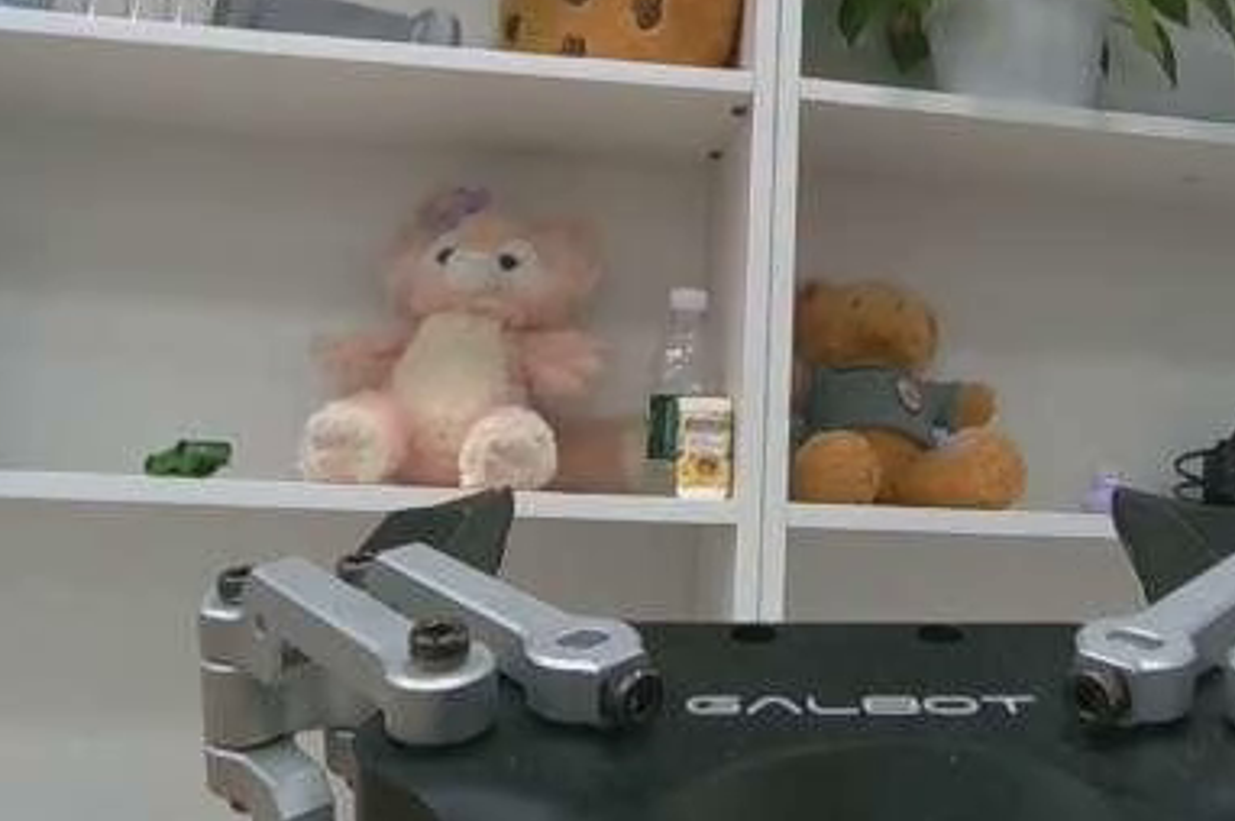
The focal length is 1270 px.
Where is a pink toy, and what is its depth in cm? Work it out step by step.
Position in the image: (441, 389)
Edge pixels: (378, 331), (593, 376)
Apparent span = √((593 - 378)² + (376 - 331)²) = 220 px
Actual span ≈ 19.3 cm
Distance from the camera = focal length × actual span / apparent span = 1270 × 19.3 / 220 = 111.4 cm
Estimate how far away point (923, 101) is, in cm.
106.7
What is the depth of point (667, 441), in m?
1.059
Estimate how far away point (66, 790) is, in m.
1.055
